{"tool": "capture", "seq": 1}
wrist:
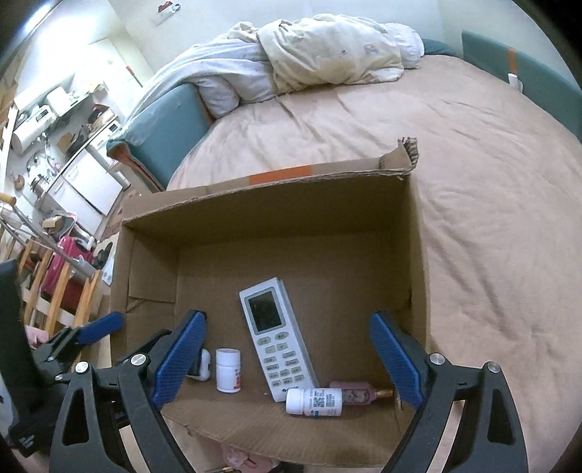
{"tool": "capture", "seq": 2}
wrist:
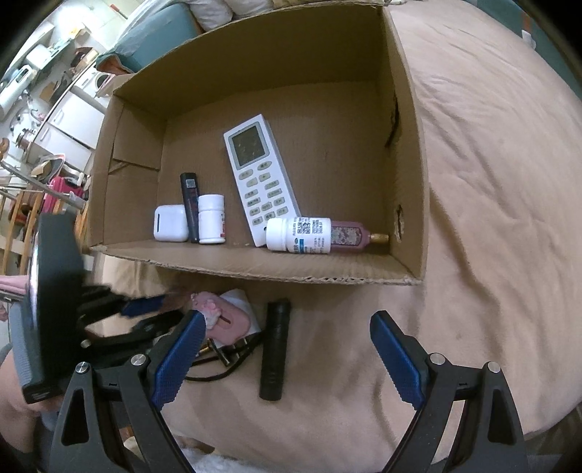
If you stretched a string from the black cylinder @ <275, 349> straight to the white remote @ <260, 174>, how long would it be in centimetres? 14.6 cm
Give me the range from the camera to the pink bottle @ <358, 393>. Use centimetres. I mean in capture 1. 16.6 cm
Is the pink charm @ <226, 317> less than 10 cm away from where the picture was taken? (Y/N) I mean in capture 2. N
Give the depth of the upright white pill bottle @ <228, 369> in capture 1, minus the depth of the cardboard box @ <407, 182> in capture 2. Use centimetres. 9.5 cm
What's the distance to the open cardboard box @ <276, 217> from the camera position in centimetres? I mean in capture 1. 19.0 cm
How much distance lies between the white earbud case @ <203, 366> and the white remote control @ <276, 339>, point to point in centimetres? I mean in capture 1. 10.2 cm
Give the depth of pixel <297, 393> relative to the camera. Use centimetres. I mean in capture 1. 16.2 cm
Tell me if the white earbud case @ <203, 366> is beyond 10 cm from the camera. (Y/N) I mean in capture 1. Y
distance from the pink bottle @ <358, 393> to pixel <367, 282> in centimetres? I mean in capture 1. 10.6 cm
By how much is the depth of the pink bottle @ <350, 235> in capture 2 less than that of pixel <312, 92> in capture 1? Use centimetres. 47.9 cm
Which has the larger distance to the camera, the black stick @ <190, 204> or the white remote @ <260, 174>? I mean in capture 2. the black stick
